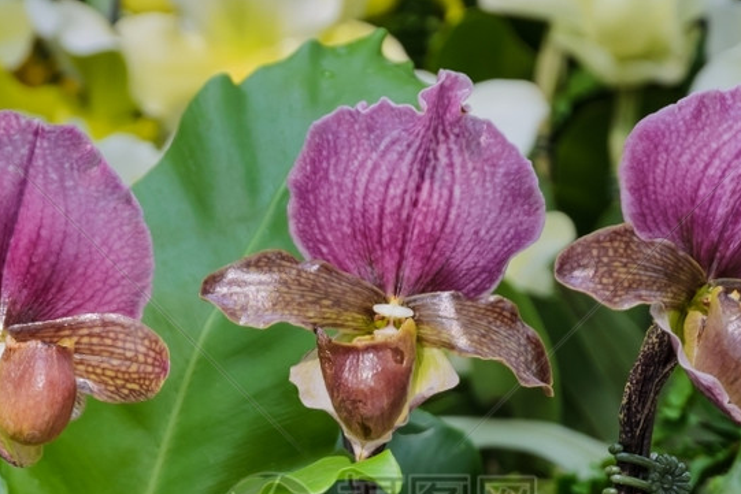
Prompt: Checking: how far is the hairy flower stalk located at (395, 319) from my camera right now?
(A) 335 mm
(B) 520 mm
Response: (B) 520 mm

Prompt: Where along the depth axis is the plant clip located at (656, 481), counting from the camera?
(A) 370 mm
(B) 550 mm
(C) 250 mm
(D) 817 mm
Response: (B) 550 mm

